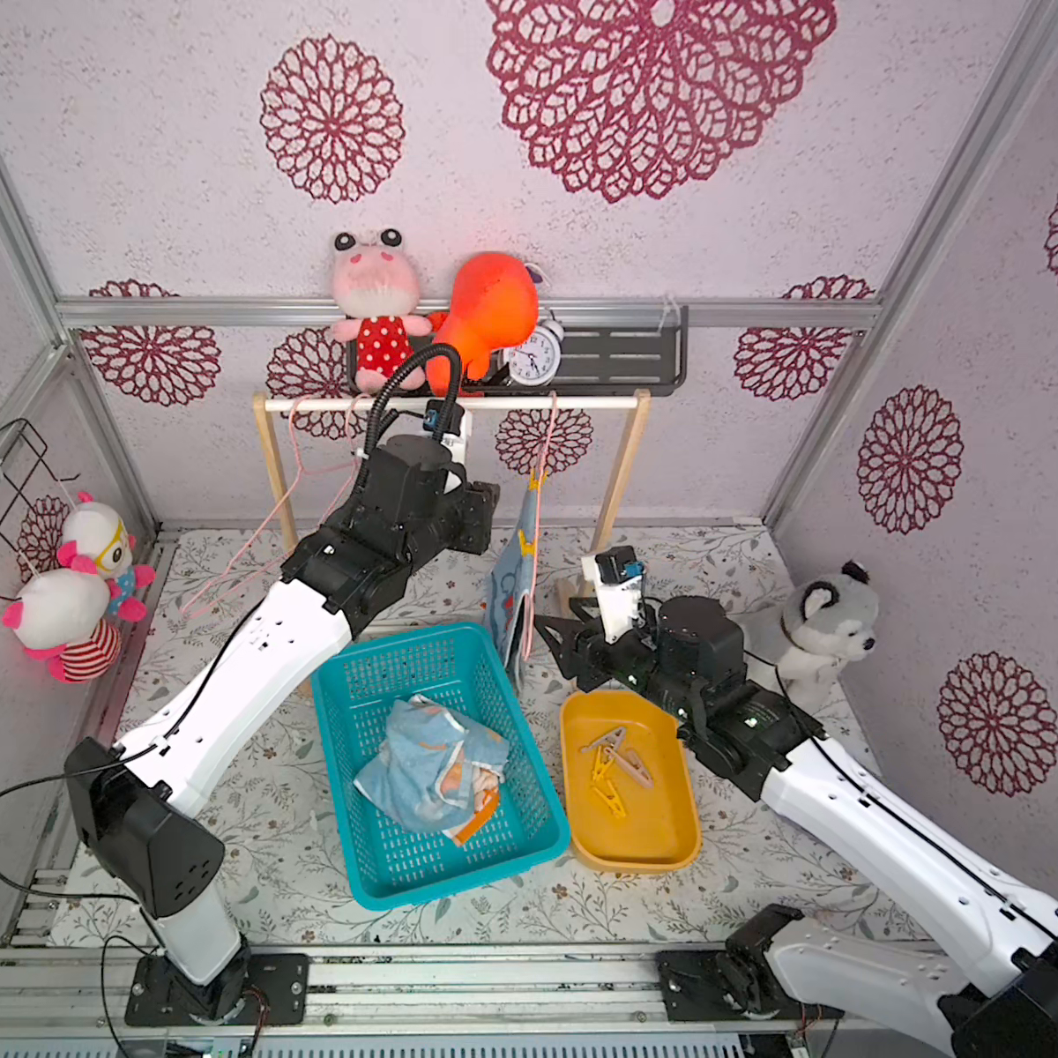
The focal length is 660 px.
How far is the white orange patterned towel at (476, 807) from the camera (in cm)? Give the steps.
Edge pixels: (461, 845), (492, 769)
True span ≈ 10.6 cm
Apparent span = √((492 − 461)² + (845 − 769)²) = 82 px
Depth = focal length × true span / apparent span = 660 × 10.6 / 82 = 85.3 cm
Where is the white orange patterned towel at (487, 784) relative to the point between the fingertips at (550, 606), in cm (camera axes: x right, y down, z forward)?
-6.1, 24.6, 14.3
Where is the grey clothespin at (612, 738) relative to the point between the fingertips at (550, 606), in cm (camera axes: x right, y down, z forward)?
12.5, 19.7, 20.0
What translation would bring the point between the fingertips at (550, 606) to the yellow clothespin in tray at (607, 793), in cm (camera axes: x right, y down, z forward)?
10.4, 26.0, 14.5
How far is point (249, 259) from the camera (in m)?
0.904
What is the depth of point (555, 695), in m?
1.013
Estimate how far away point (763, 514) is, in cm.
126.8
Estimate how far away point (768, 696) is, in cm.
56.8
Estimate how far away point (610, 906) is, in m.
0.815
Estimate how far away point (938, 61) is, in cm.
74.4
